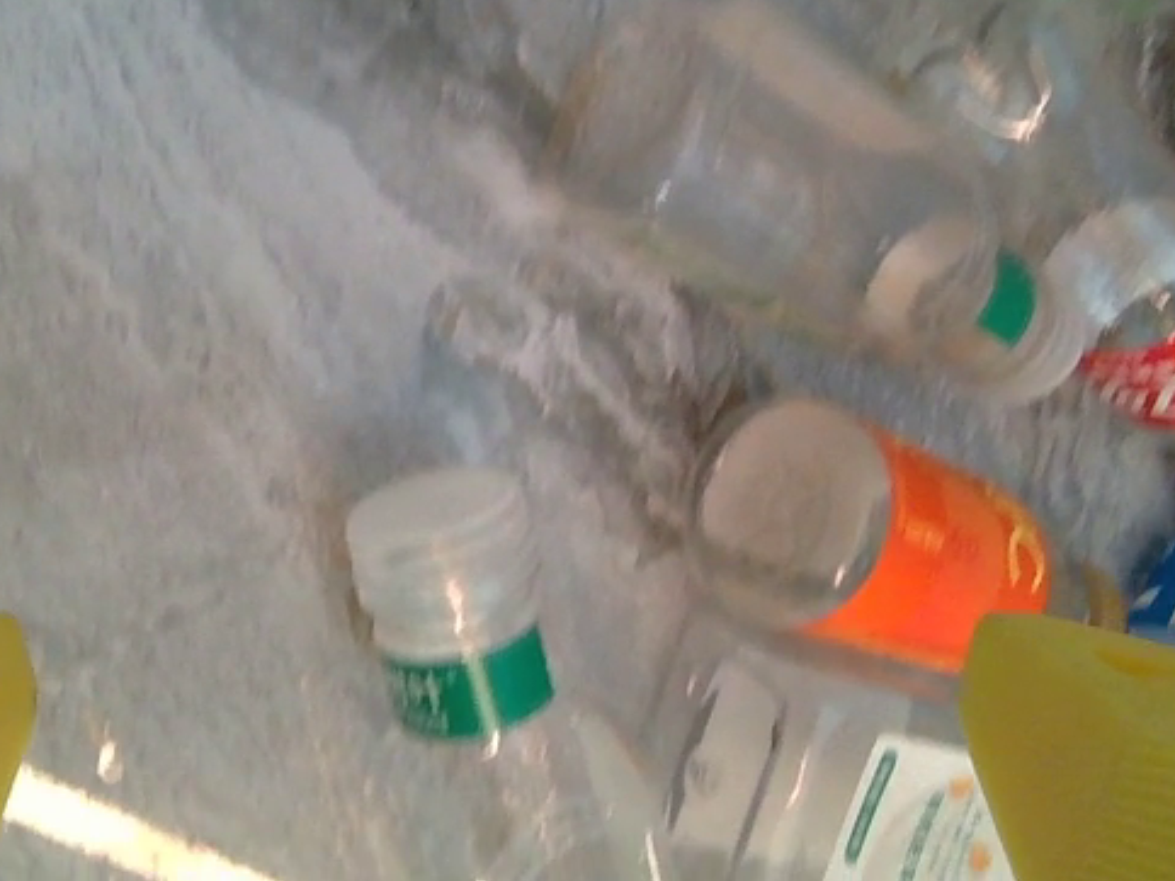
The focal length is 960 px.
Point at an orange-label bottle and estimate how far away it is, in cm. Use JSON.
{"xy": [962, 556], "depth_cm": 23.4}
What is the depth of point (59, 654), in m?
0.204
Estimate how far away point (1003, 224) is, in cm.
28.1
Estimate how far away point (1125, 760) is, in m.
0.070
